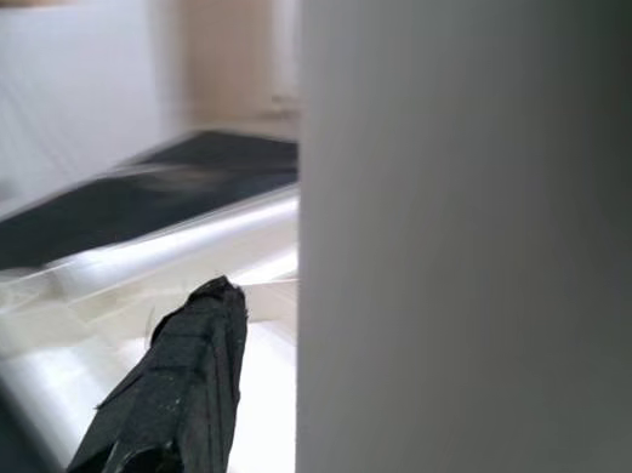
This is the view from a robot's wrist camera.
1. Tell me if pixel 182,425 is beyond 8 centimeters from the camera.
No
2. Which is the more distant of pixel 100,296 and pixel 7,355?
Pixel 100,296
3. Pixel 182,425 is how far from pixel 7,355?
Approximately 30.8 centimeters
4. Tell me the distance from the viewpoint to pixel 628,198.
Approximately 5.1 centimeters
